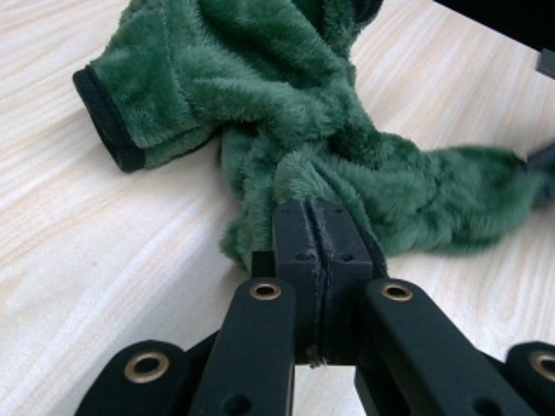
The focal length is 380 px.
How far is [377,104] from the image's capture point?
0.267 m

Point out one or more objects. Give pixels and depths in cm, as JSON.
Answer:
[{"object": "dark-edged cuff", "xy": [110, 117], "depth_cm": 16.9}]

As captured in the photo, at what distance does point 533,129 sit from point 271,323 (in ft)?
1.029

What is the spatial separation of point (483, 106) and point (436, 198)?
146 mm

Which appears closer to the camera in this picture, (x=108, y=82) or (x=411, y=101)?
(x=108, y=82)

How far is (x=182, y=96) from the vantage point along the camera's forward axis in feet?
0.558

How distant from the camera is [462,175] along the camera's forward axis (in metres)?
0.208

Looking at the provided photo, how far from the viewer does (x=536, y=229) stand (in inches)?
9.00

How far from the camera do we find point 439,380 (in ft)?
0.164

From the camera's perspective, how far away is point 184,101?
0.561 feet

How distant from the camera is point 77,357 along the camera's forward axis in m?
0.140

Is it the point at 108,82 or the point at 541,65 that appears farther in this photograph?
the point at 541,65

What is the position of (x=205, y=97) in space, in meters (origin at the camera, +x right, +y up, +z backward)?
(-0.032, 0.049, -0.168)

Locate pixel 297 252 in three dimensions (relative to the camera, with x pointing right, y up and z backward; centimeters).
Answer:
(0.4, -1.0, -8.3)

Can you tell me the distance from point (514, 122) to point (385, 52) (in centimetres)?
11.4

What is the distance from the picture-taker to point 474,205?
201 mm

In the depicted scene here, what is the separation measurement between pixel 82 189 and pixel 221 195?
67 millimetres

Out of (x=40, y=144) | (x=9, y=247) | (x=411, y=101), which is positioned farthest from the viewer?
(x=411, y=101)
